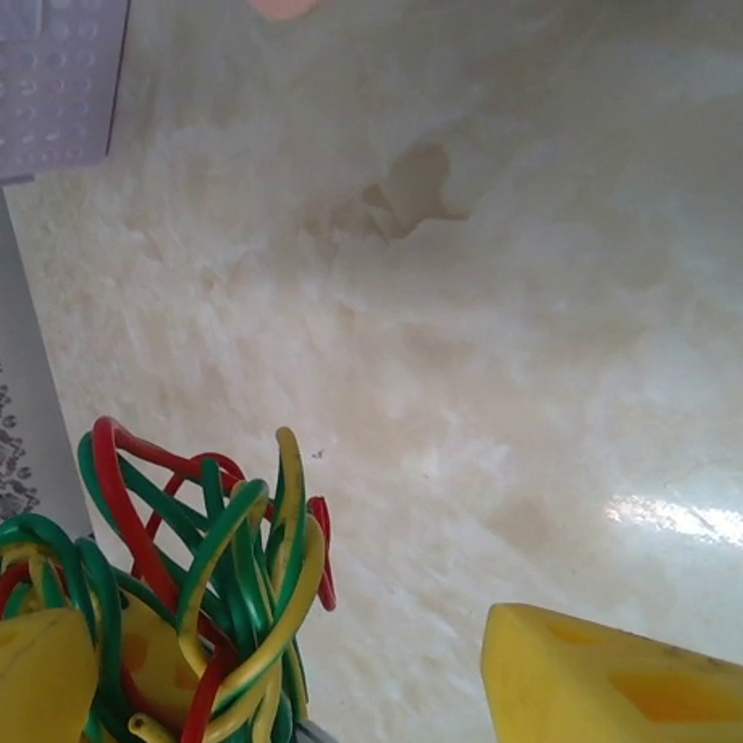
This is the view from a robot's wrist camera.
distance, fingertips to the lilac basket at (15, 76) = 31.4 centimetres
